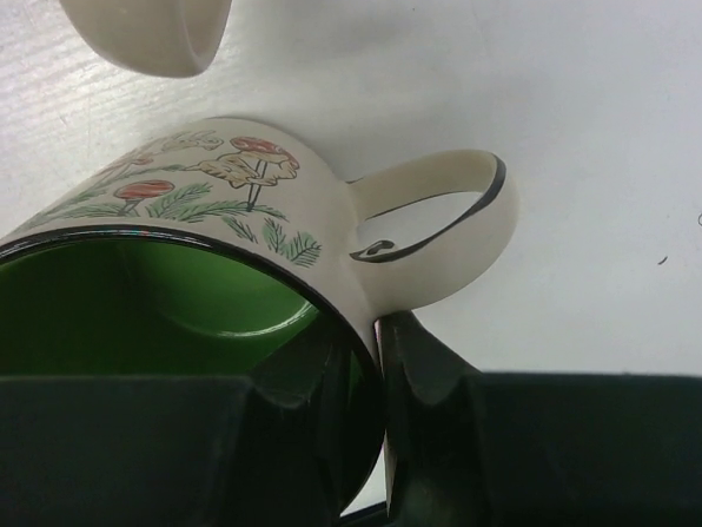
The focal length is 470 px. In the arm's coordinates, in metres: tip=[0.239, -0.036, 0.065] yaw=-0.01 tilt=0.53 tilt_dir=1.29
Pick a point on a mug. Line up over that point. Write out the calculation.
Mug: at (153, 17)
Spot straight below the gripper: (344, 233)
Error right in the picture ≈ -0.039 m
Error up in the picture ≈ 0.077 m
Picture right, in the arm's axes = (cos(yaw), sin(yaw)) = (cos(-0.01), sin(-0.01)) = (1.000, -0.010)
Picture up, in the arm's axes = (-sin(yaw), cos(yaw)) = (0.010, 1.000)
Move = error right * picture right + error up * picture up = -0.039 * (1.000, -0.010) + 0.077 * (0.010, 1.000) = (-0.038, 0.077) m
Goal = tip + move = (0.239, -0.036) + (-0.038, 0.077) = (0.201, 0.041) m
Distance to move = sqrt((-0.038)^2 + 0.077^2) = 0.086 m
Lined up before the move (within 0.02 m)? 0.086 >= 0.02, so no
